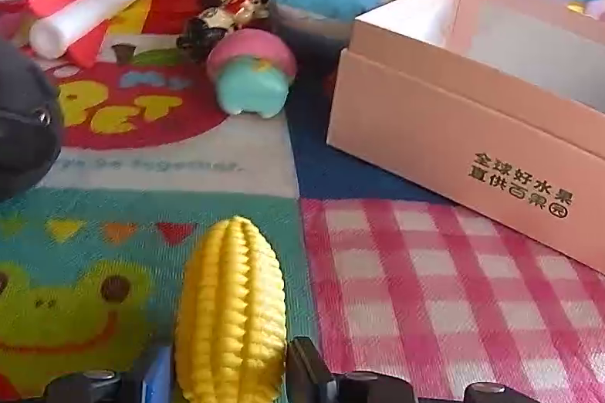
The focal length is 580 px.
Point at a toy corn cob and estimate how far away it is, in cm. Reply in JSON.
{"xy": [234, 310], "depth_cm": 13.3}
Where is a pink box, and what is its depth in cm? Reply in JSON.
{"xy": [504, 101], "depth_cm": 21.6}
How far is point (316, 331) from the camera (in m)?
0.19
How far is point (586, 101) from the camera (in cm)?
34.9
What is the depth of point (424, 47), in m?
0.23
